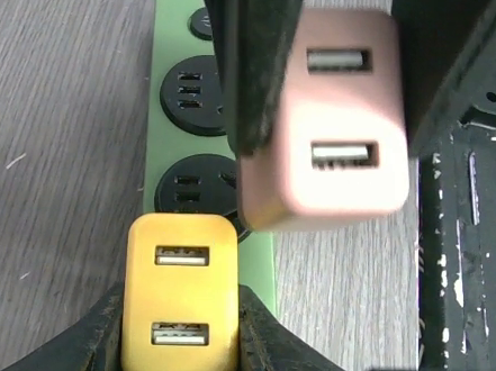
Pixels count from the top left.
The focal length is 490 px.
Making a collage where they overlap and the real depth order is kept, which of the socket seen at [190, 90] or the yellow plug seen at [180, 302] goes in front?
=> the yellow plug
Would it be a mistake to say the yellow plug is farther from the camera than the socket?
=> yes
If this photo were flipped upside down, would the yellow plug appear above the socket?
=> yes
